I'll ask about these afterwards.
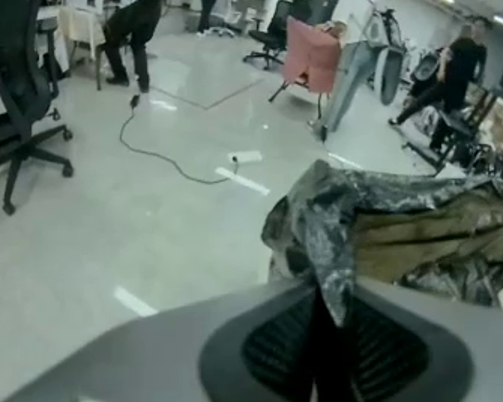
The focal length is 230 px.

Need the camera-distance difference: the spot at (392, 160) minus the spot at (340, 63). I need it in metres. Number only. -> 0.43
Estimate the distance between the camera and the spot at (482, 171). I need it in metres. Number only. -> 1.67
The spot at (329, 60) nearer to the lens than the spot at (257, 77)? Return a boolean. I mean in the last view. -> true
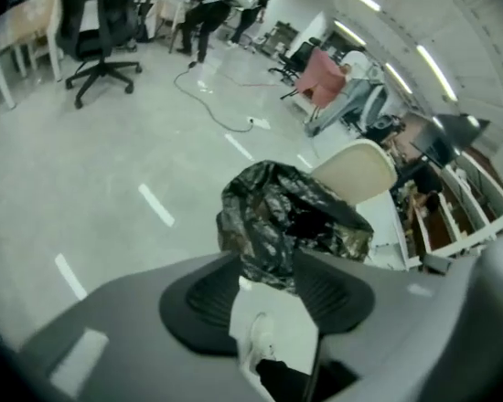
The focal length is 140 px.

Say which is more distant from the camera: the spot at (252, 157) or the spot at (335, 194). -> spot at (252, 157)
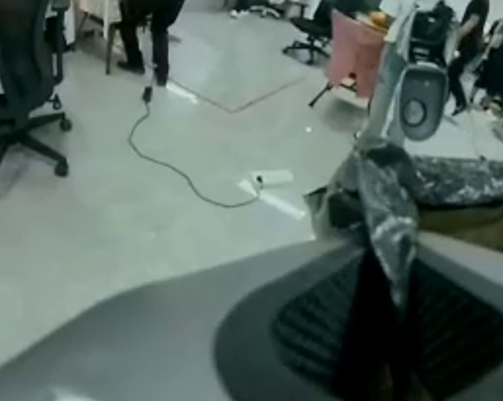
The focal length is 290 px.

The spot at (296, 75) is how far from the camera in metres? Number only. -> 2.97
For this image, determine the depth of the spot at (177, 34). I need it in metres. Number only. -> 3.19
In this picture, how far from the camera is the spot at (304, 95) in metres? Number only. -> 2.65
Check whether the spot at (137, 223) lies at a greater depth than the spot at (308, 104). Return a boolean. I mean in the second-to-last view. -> false
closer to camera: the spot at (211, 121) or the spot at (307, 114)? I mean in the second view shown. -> spot at (211, 121)
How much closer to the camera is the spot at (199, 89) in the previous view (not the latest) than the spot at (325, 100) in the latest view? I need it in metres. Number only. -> 1.66
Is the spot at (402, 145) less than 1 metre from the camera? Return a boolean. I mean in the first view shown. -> false
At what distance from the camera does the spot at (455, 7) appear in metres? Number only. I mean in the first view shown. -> 2.29
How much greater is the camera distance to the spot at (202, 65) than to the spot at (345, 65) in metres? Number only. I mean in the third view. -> 0.69
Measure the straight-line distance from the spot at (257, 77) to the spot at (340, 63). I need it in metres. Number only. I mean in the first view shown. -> 1.51
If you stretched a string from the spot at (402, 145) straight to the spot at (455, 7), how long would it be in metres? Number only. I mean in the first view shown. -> 3.95
